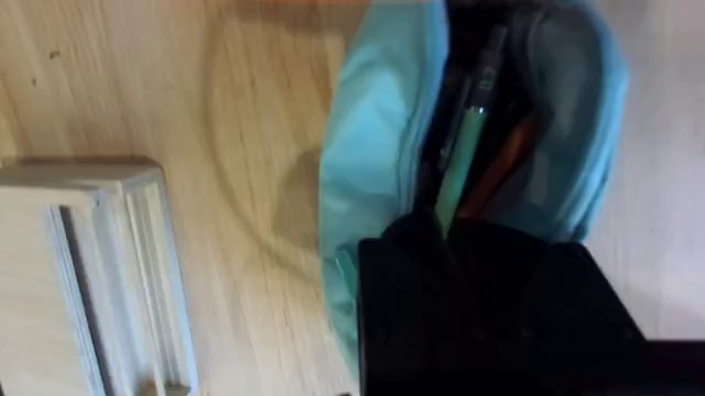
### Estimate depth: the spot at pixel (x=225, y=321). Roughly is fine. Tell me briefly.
The depth of the spot at pixel (x=225, y=321) is 12 in.

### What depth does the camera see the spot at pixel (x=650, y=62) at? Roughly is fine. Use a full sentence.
The scene depth at the spot at pixel (x=650, y=62) is 8 in.

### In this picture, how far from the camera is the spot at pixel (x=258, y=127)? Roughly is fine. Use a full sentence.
The spot at pixel (x=258, y=127) appears at a camera distance of 10 in.

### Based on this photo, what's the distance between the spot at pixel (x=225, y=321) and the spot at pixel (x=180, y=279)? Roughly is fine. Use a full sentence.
The 3D distance between the spot at pixel (x=225, y=321) and the spot at pixel (x=180, y=279) comes to 2 in.

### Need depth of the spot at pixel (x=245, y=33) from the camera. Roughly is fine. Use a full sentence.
The distance from the camera to the spot at pixel (x=245, y=33) is 9 in.

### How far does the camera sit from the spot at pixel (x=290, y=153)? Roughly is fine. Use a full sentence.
The scene depth at the spot at pixel (x=290, y=153) is 10 in.

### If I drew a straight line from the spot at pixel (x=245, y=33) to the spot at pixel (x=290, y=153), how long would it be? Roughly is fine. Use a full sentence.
In the real scene, the spot at pixel (x=245, y=33) and the spot at pixel (x=290, y=153) are separated by 3 in, point to point.

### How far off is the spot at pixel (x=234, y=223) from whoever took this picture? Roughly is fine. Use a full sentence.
The spot at pixel (x=234, y=223) lies at roughly 11 in from the camera.

